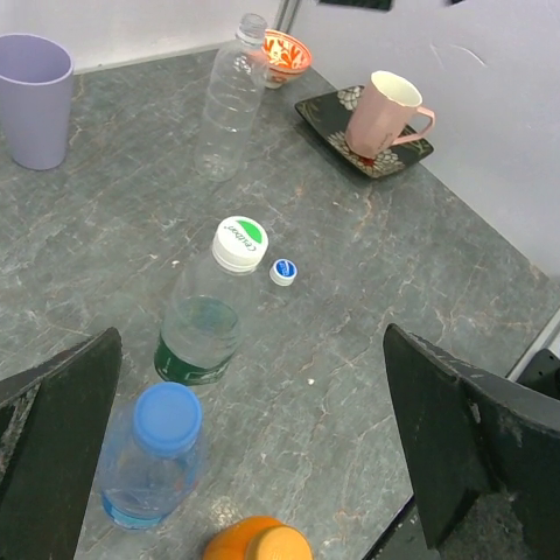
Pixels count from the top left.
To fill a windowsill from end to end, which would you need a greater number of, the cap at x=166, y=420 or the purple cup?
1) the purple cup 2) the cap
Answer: 2
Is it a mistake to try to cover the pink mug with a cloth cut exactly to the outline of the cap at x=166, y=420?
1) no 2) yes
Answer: 2
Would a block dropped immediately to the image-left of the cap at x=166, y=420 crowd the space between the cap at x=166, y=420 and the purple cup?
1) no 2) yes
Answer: 2
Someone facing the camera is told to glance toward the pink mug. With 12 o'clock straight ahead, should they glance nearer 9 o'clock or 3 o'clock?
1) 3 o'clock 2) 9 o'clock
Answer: 2
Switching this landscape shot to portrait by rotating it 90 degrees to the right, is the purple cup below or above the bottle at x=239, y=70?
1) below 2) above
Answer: 2
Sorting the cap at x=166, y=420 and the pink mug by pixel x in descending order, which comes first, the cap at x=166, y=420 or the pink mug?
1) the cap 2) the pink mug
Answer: 2
